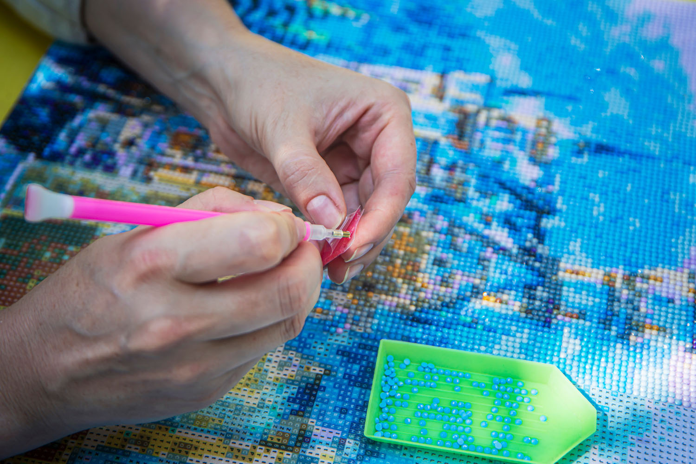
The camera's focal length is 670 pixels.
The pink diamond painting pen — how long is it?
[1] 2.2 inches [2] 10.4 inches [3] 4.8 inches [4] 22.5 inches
[3] 4.8 inches
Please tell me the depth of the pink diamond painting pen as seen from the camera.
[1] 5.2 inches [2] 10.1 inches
[2] 10.1 inches
